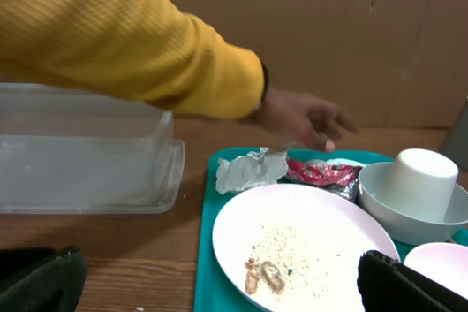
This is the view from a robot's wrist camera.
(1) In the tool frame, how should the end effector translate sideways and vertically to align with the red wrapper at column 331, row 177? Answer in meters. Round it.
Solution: Move 0.14m to the right and 0.11m down.
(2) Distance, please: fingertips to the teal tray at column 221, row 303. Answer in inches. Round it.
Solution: Distance is 7in.
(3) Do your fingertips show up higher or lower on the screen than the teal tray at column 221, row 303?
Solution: In the 2D image, the fingertips appear higher than the teal tray at column 221, row 303.
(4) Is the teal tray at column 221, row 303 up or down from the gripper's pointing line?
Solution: Move down.
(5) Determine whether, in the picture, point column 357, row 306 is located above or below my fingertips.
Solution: Point column 357, row 306 appears below the fingertips in the picture.
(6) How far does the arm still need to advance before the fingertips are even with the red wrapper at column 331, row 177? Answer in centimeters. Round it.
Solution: 25cm forward.
